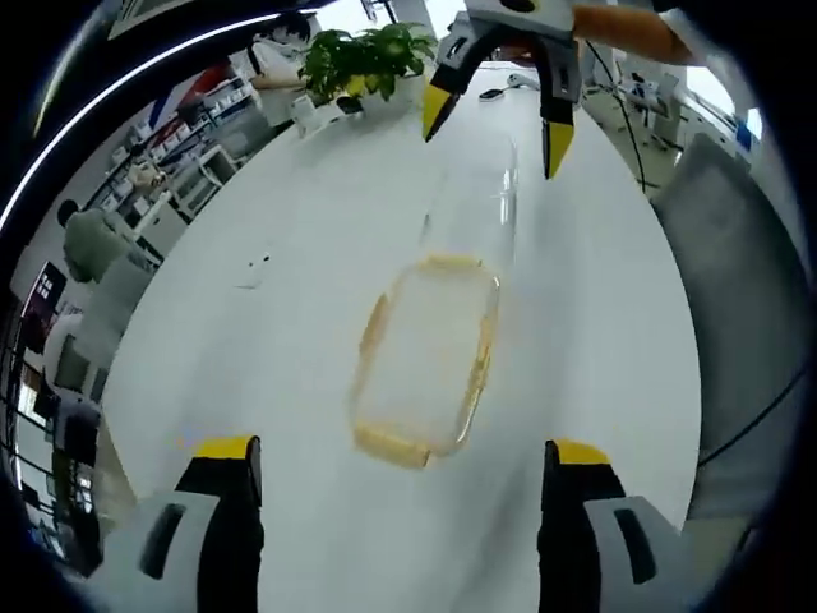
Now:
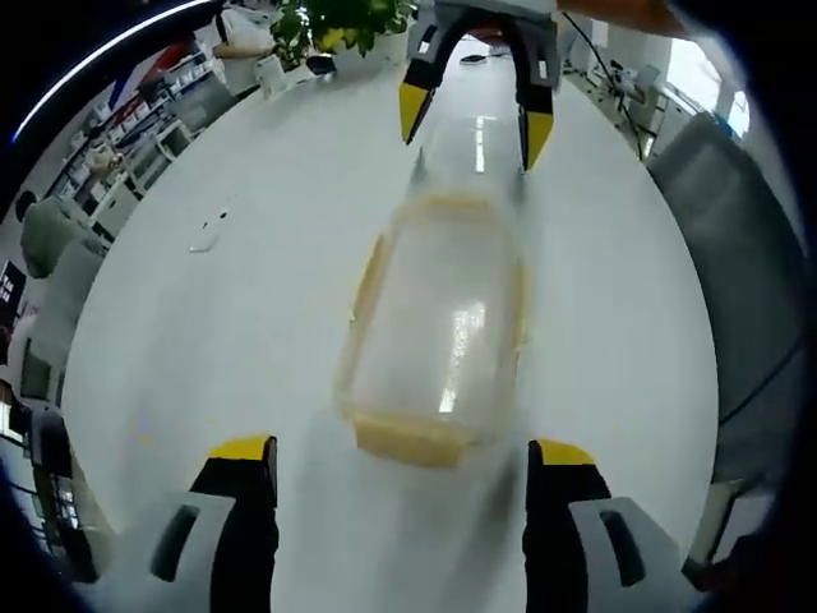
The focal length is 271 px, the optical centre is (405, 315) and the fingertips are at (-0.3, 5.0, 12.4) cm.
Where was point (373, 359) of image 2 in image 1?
[374, 387]
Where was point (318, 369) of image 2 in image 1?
[335, 394]
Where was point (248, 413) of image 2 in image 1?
[280, 426]
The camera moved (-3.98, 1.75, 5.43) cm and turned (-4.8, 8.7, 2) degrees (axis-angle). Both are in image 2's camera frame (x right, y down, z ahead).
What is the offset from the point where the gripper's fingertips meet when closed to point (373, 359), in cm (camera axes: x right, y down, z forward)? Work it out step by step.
In image 1: (374, 387)
Lens distortion: small
Without the rotation = (374, 387) rotated by (4.8, -8.7, -2) degrees = (334, 367)
Parallax in x = 334 − 373 = -39 px
Pixels from centre = 334 − 405 = -71 px
Depth = (focal length × move right − pixels from centre × move ahead) / parallax = (271 × (-3.98) − (-71) × 5.43) / (-39) = (-1078.58 − (-385.53)) / (-39) = -693.05 / (-39) = 17.8 cm
Right of the camera = (x − centre x) × depth / focal length = (373 − 405) × 17.8 / 271 = -2.1 cm
Down from the camera = (y − centre y) × depth / focal length = (359 − 315) × 17.8 / 271 = 2.9 cm
From the fingertips = (right, down, depth) − fingertips = (-2.1, 2.9, 17.8) − (-0.3, 5.0, 12.4) = (-1.8, -2.1, 5.4) cm
Is that point where the fingertips would close? no
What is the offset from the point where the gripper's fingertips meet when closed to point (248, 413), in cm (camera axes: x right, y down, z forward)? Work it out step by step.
In image 1: (280, 426)
Lens distortion: too large to triangulate
Estimated depth ≈ 16.9 cm
Right of the camera ≈ -11.8 cm
Down from the camera ≈ 7.3 cm
From the fingertips = (right, down, depth) − fingertips = (-11.8, 7.3, 16.9) − (-0.3, 5.0, 12.4) = (-11.5, 2.3, 4.5) cm
Is that point where the fingertips would close? no
